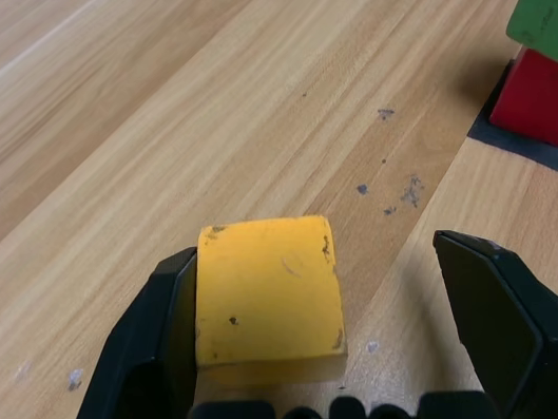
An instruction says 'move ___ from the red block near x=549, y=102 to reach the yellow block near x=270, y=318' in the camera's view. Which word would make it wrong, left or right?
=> right
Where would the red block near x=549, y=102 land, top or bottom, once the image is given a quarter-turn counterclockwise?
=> top
